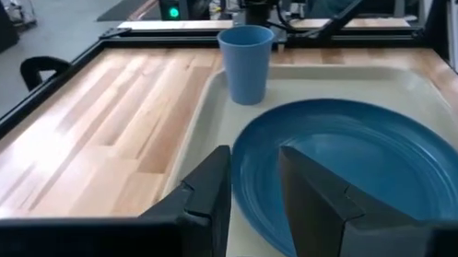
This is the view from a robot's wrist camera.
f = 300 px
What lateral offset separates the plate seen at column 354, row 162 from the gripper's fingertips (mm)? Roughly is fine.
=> About 132mm right.
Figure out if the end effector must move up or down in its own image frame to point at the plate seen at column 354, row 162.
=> Move down in the image.
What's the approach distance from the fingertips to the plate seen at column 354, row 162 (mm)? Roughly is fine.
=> 218mm in the pointing direction.
